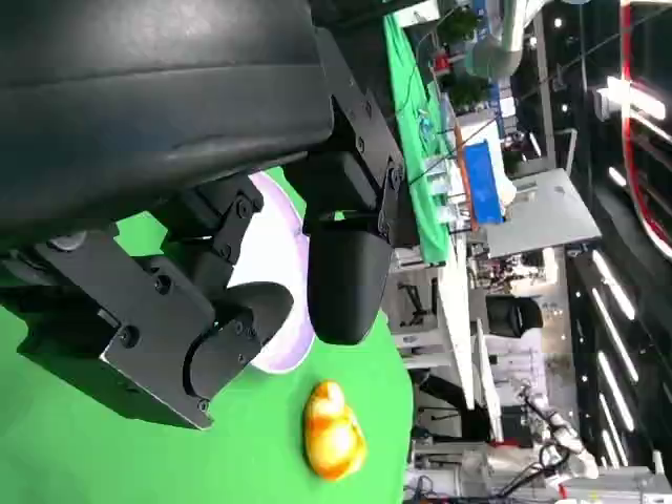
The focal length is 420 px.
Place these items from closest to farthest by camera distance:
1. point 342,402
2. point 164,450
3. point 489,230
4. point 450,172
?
point 164,450 < point 342,402 < point 450,172 < point 489,230

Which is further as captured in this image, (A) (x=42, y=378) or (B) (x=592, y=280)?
(B) (x=592, y=280)

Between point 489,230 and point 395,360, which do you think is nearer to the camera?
point 395,360

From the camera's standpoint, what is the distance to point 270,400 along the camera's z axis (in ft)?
1.29

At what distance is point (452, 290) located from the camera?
140.1cm

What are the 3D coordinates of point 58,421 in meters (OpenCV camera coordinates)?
(-0.147, 0.088, 0.212)

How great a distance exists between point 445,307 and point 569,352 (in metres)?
3.81

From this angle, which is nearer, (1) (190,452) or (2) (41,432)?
(2) (41,432)

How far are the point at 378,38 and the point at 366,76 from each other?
8.4cm

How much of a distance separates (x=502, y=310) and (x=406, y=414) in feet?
8.75

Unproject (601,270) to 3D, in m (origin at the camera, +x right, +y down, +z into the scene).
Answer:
(2.679, 0.174, 4.234)

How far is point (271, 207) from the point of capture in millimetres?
443

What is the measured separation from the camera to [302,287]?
47.8cm

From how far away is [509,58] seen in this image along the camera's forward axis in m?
1.50

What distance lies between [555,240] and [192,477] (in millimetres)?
1381

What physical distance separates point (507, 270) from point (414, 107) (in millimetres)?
3711

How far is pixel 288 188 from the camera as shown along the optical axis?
1.681 ft

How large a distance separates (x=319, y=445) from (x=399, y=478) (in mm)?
359

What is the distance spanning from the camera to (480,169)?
112.7cm

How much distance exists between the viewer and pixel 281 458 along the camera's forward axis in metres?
0.39

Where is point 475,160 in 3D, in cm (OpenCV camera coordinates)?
(36.5, -25.6, 112.8)

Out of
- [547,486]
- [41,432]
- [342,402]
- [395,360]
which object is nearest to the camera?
[41,432]

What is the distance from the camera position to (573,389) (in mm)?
4363
